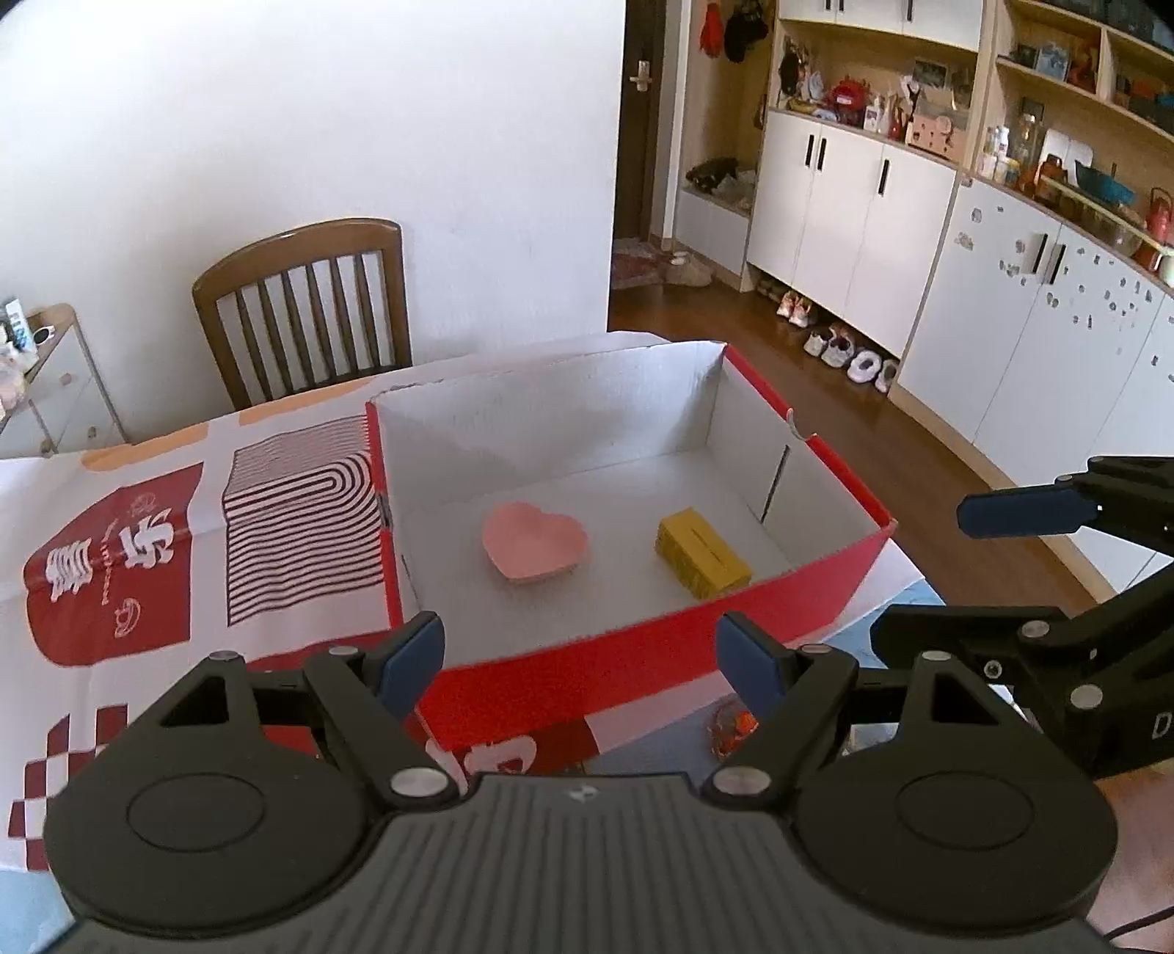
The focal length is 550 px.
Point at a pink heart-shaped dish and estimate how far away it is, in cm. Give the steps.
Pixel: (532, 544)
Opposite edges: (482, 542), (587, 542)
Size in the image = 587 - 482 = 105 px
Physical size ~ 7.2 cm
Distance from the camera = focal length * physical size / size in the image = 550 * 7.2 / 105 = 37.7 cm
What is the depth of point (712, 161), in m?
2.619
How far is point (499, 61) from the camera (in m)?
0.863
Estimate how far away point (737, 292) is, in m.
2.602
